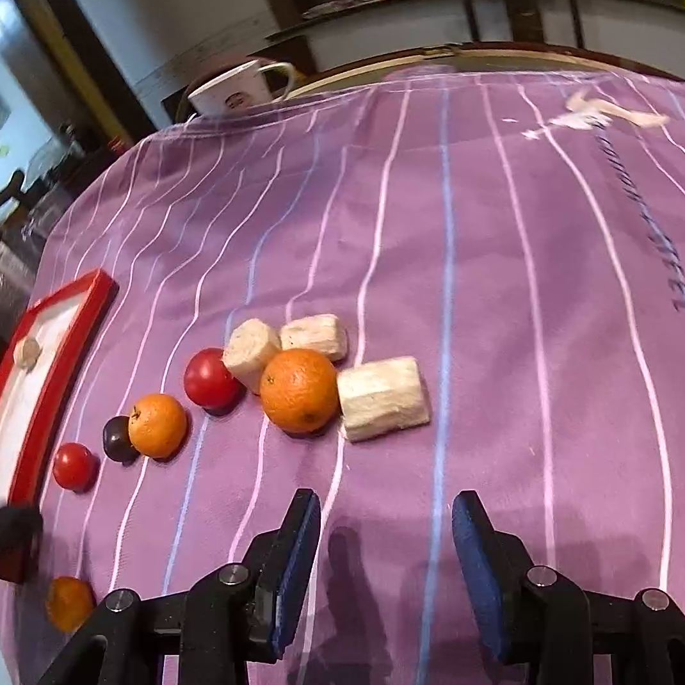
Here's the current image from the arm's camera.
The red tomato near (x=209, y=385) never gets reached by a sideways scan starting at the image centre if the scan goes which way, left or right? right
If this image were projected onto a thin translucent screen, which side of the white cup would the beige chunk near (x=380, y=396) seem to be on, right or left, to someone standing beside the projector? right
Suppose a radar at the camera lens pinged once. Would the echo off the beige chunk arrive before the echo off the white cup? yes
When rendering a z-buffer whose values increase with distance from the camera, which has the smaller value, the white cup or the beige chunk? the beige chunk
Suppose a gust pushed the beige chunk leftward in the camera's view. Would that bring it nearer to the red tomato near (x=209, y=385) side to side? yes
